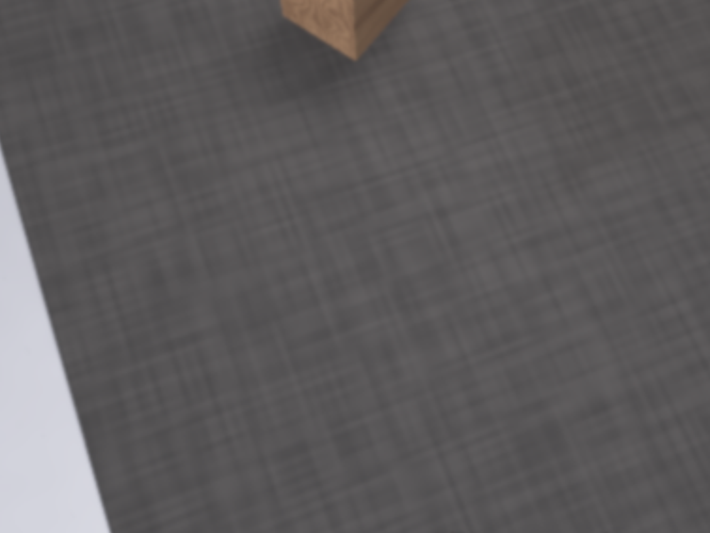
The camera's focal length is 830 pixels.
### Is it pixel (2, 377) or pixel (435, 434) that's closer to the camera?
pixel (435, 434)

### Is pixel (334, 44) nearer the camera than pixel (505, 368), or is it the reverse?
pixel (505, 368)

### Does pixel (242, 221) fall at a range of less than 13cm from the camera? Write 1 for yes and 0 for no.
0

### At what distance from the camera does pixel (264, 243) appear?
around 33.0cm

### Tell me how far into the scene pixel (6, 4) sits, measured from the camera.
around 37.3cm

